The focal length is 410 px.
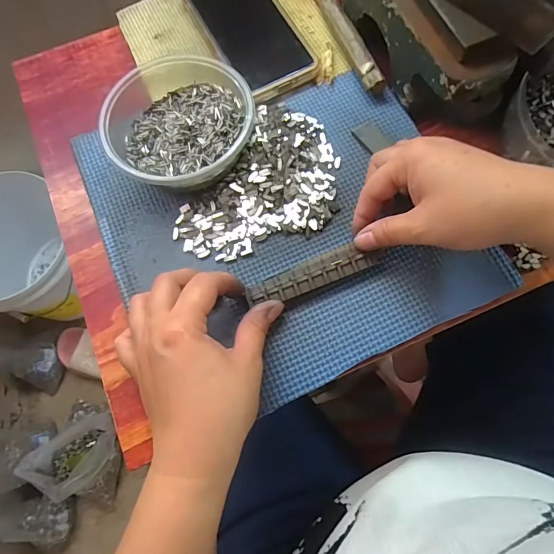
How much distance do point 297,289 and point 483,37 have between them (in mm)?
209

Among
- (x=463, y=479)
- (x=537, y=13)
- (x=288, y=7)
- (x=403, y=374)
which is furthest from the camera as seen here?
(x=403, y=374)

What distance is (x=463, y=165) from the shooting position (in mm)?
229

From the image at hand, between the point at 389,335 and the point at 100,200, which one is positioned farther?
the point at 100,200

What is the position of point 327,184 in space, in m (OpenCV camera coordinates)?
(0.040, -0.074, 0.327)

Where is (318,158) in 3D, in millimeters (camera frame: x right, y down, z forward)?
(34, -97, 335)

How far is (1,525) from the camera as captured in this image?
2.545 ft

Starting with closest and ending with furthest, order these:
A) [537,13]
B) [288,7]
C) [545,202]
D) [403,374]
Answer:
[545,202] → [537,13] → [288,7] → [403,374]

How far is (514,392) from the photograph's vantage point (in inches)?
16.14

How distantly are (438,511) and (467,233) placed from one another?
205 mm

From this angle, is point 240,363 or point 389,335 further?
point 389,335

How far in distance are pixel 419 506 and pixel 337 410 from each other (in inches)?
27.58

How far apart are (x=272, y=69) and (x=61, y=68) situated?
0.214 metres

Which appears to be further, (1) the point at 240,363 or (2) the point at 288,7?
(2) the point at 288,7

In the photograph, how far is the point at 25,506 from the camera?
2.817 feet

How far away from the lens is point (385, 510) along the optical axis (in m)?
0.297

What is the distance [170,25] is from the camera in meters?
0.401

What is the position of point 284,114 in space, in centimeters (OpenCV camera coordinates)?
(0.6, -13.9, 34.9)

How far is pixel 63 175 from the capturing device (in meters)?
0.363

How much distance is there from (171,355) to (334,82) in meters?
0.278

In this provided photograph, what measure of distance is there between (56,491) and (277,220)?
0.750m

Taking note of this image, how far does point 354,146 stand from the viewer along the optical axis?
1.125 feet

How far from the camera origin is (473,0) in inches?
10.67
